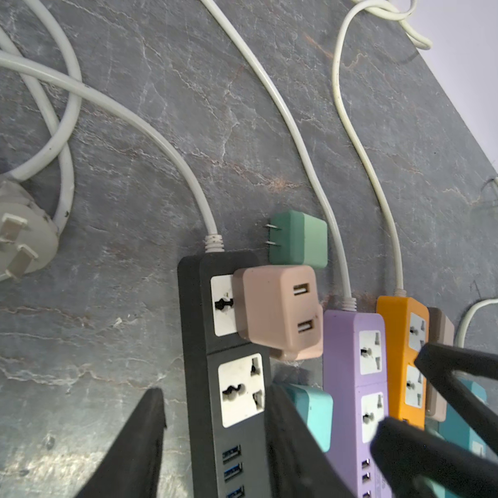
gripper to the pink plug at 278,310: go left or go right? Right.
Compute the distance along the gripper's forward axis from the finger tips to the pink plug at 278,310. ~5.3 cm.
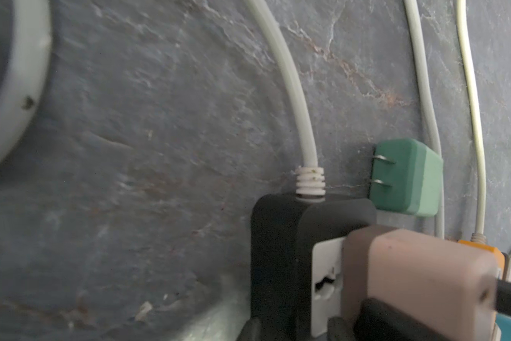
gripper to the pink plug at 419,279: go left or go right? Right.
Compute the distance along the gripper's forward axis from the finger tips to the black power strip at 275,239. ~1.9 cm.
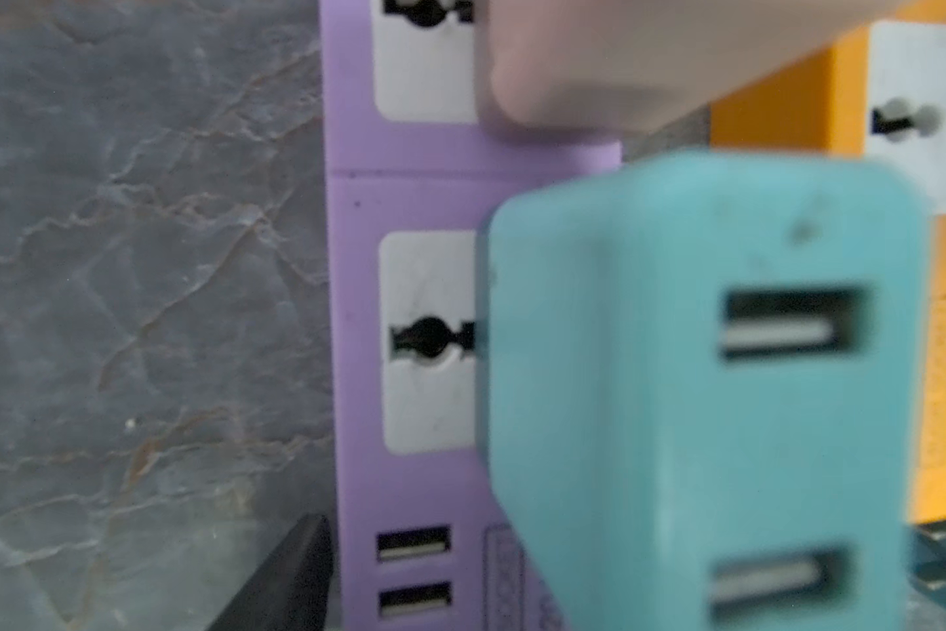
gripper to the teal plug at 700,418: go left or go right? Right.
